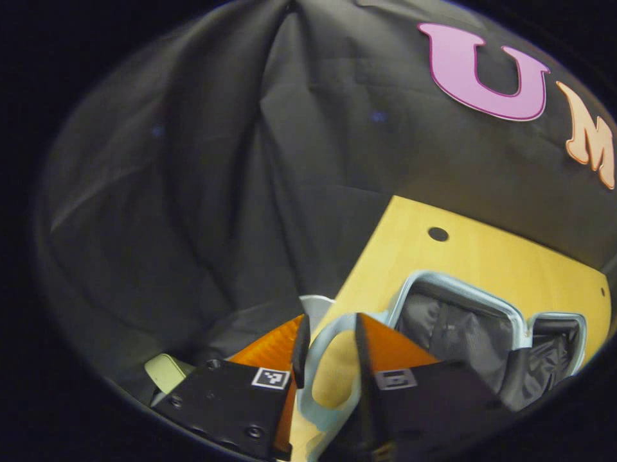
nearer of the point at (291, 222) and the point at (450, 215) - the point at (450, 215)
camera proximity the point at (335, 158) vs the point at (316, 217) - the point at (335, 158)
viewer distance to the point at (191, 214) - 465 mm
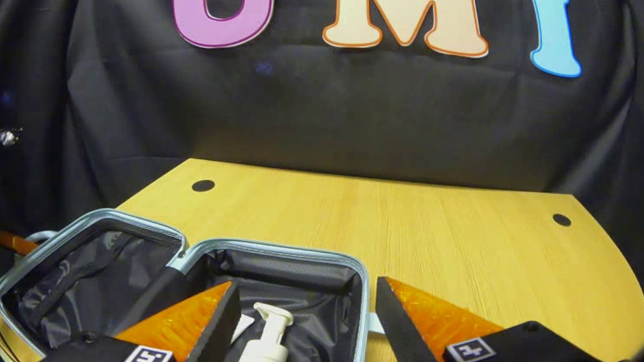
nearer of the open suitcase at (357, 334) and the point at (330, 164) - the open suitcase at (357, 334)
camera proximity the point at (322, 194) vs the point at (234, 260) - the point at (234, 260)
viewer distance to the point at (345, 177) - 723 mm
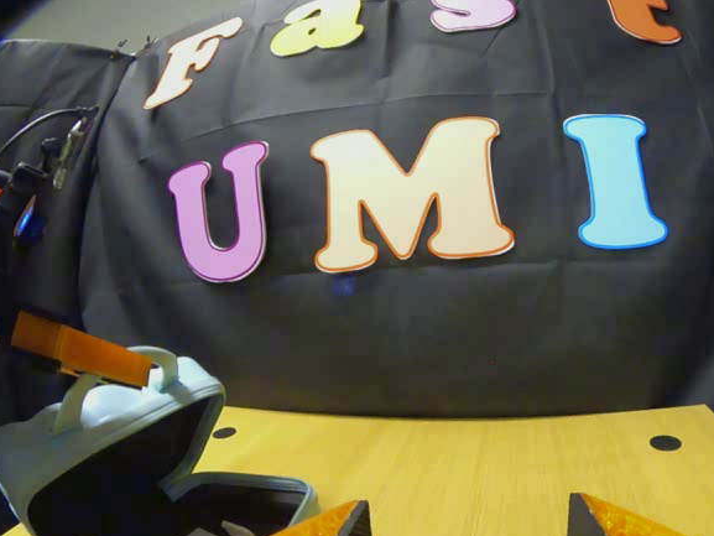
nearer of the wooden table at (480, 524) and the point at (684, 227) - the wooden table at (480, 524)
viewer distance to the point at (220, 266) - 859 mm
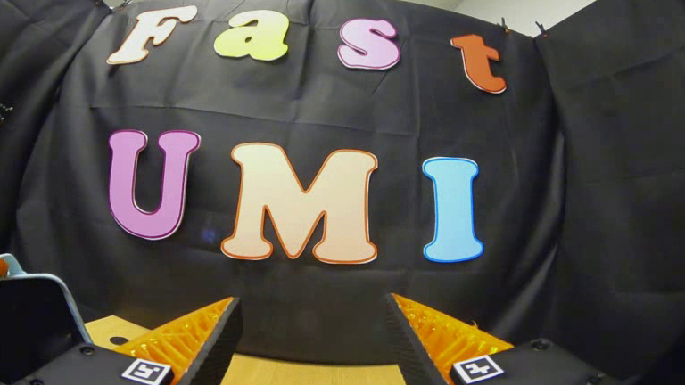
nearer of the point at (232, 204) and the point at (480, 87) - the point at (232, 204)
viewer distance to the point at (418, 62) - 820 mm
